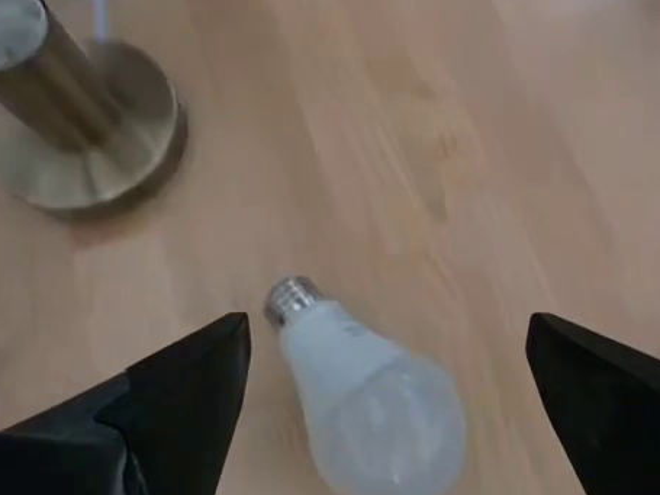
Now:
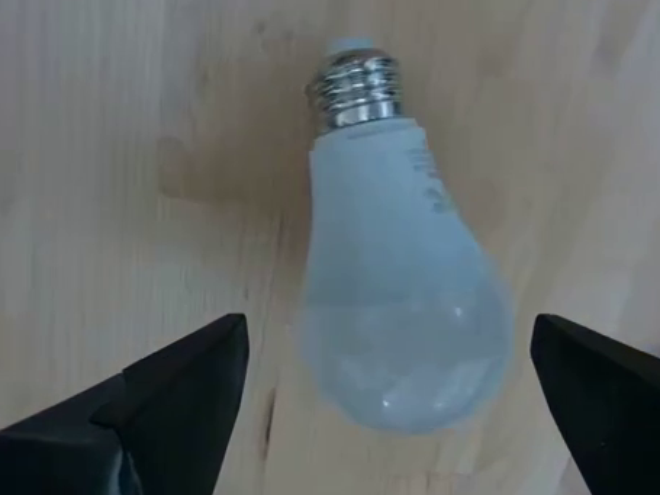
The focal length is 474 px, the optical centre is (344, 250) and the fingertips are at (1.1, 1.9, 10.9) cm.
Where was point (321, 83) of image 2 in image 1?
[270, 306]
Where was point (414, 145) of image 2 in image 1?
[329, 308]
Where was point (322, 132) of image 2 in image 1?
[279, 328]
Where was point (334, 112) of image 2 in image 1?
[281, 315]
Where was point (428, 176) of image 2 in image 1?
[345, 321]
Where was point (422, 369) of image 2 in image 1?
[401, 442]
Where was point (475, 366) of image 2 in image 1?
[434, 424]
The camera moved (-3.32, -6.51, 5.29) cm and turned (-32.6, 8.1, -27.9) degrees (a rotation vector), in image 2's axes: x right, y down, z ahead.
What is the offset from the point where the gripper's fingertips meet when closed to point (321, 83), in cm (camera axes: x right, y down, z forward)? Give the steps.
Match in image 1: (270, 306)
Lens distortion: small
Corrected for the turn = (270, 306) rotated by (32.6, -8.1, 27.9) degrees = (239, -42)
Parallax in y = -42 - 83 = -125 px
Pixels from centre = -42 - 250 = -292 px
Depth = (focal length · move down - pixels from centre · move ahead) / parallax = (474 · (-6.51) - (-292) · 5.29) / (-125) = (-3085.74 - (-1544.68)) / (-125) = -1541.06 / (-125) = 12.3 cm
Right of the camera = (x - centre x) · depth / focal length = (321 - 344) · 12.3 / 474 = -0.6 cm
Down from the camera = (y - centre y) · depth / focal length = (83 - 250) · 12.3 / 474 = -4.3 cm
From the fingertips = (right, down, depth) - fingertips = (-0.6, -4.3, 12.3) - (1.1, 1.9, 10.9) = (-1.7, -6.2, 1.4) cm
Is that point where the fingertips would close? no
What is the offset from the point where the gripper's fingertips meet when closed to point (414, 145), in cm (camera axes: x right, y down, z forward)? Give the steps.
Match in image 1: (329, 308)
Lens distortion: small
Corrected for the turn = (329, 308) rotated by (32.6, -8.1, 27.9) degrees = (300, -2)
Parallax in y = -2 - 145 = -147 px
Pixels from centre = -2 - 250 = -252 px
Depth = (focal length · move down - pixels from centre · move ahead) / parallax = (474 · (-6.51) - (-252) · 5.29) / (-147) = (-3085.74 - (-1333.08)) / (-147) = -1752.66 / (-147) = 11.9 cm
Right of the camera = (x - centre x) · depth / focal length = (414 - 344) · 11.9 / 474 = 1.8 cm
Down from the camera = (y - centre y) · depth / focal length = (145 - 250) · 11.9 / 474 = -2.6 cm
From the fingertips = (right, down, depth) - fingertips = (1.8, -2.6, 11.9) - (1.1, 1.9, 10.9) = (0.7, -4.5, 1.0) cm
Is that point where the fingertips would close? no
